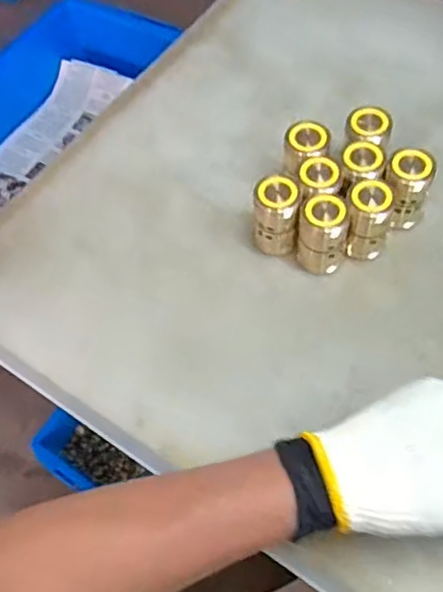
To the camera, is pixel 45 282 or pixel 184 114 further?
pixel 184 114

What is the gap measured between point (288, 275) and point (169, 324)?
0.112 m

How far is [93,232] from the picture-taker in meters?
0.557

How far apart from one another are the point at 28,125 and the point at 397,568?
0.946 metres

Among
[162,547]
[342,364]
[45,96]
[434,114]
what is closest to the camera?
[162,547]

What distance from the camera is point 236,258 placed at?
522 millimetres

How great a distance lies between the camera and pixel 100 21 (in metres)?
1.084

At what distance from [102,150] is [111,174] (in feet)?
0.112

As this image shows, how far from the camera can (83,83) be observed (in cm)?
105.5

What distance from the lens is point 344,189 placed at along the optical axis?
19.24 inches

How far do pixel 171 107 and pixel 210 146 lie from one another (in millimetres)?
68

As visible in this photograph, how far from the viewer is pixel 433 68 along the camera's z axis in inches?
23.94

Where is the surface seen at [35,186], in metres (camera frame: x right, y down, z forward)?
(-0.182, -0.106, 0.592)

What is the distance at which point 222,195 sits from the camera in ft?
1.830

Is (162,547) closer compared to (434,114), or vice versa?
(162,547)

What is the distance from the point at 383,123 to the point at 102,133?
27.8 centimetres

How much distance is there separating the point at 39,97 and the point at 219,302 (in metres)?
0.738

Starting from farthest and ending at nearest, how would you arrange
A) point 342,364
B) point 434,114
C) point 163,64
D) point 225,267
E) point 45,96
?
point 45,96
point 163,64
point 434,114
point 225,267
point 342,364

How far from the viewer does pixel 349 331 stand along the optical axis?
0.482m

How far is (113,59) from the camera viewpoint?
1.128 meters

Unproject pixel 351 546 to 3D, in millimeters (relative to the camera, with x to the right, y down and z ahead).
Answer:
(91, 174, 399)

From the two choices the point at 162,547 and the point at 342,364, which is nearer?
the point at 162,547

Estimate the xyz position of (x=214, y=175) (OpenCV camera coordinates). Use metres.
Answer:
(-0.006, -0.113, 0.571)
